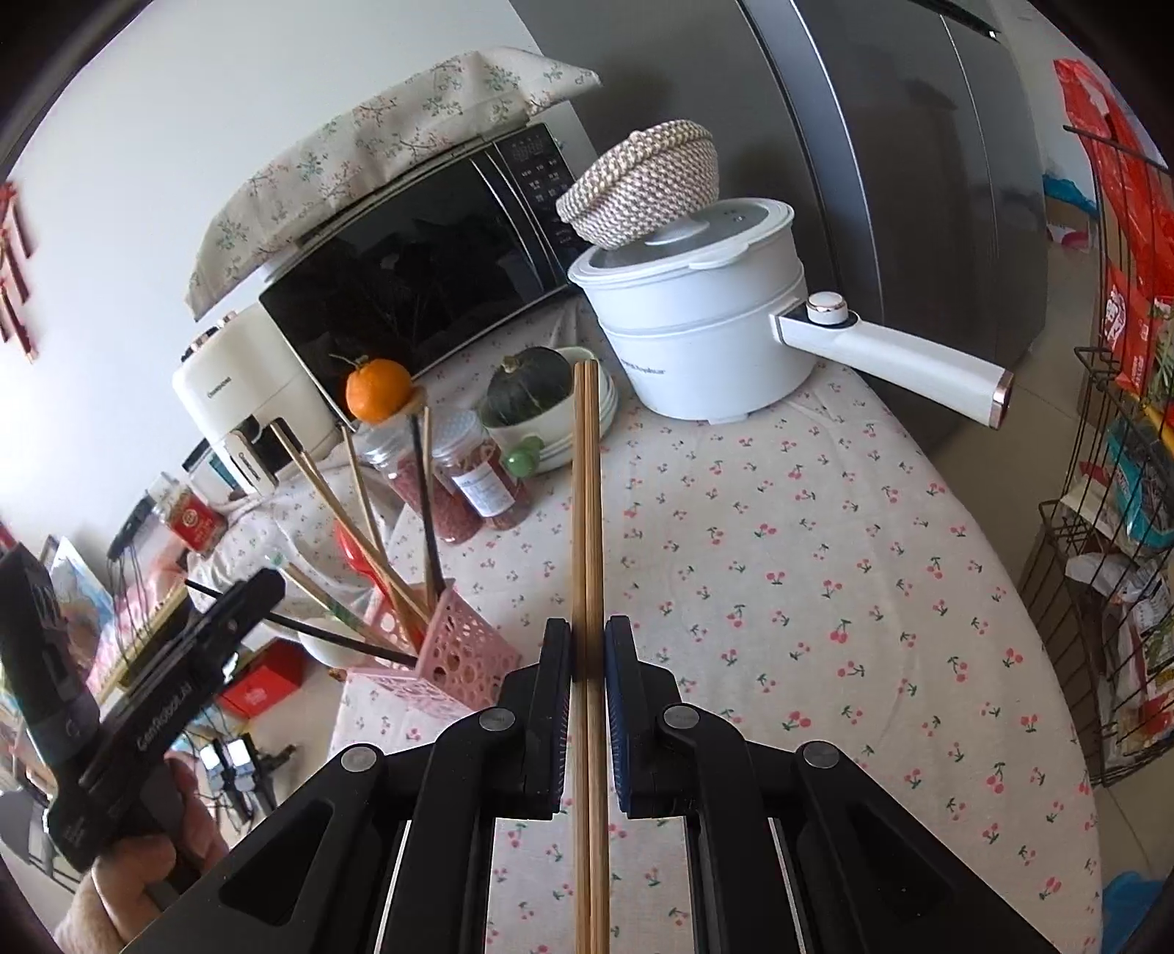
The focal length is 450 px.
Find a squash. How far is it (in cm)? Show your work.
Location: (536, 379)
Endpoints: (482, 403), (570, 366)
Size in the image = sqrt((570 - 482)**2 + (403 - 366)**2) = 95 px
Real size ~ 10.7 cm
Depth = focal length * real size / size in the image = 450 * 10.7 / 95 = 50.7 cm
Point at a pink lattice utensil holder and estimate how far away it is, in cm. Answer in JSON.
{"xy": [462, 664], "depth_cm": 29.2}
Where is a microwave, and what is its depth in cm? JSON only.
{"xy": [462, 243], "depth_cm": 49.9}
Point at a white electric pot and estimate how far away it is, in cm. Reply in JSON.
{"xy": [711, 323], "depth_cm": 34.9}
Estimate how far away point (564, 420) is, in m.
0.448
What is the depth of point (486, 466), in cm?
41.9
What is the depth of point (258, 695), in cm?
87.9
